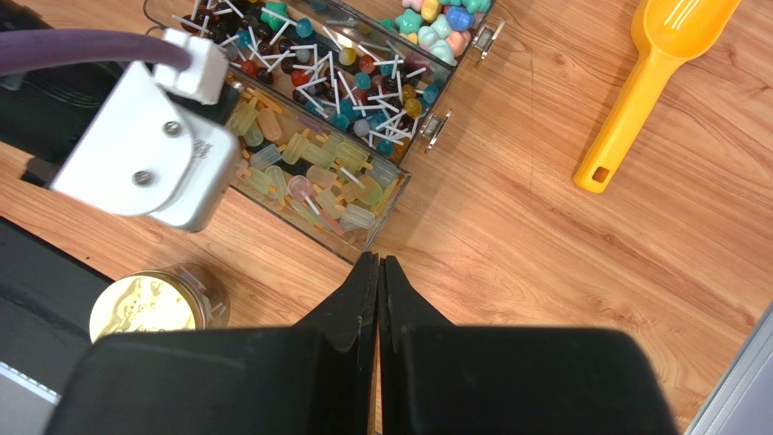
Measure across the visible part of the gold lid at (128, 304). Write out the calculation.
Physical span: about 7.8 cm
Opposite edges: (92, 309), (192, 297)
Span in the image = sqrt((192 - 92)^2 + (309 - 297)^2) = 101 px
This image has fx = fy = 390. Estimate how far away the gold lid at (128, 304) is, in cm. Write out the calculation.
Depth = focal length * physical span / span in the image = 390 * 7.8 / 101 = 30.1 cm
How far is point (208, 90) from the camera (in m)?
0.14
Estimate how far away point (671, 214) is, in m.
0.34
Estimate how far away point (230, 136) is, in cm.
14.3
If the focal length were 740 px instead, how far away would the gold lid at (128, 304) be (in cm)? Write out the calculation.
Depth = focal length * physical span / span in the image = 740 * 7.8 / 101 = 57.1 cm
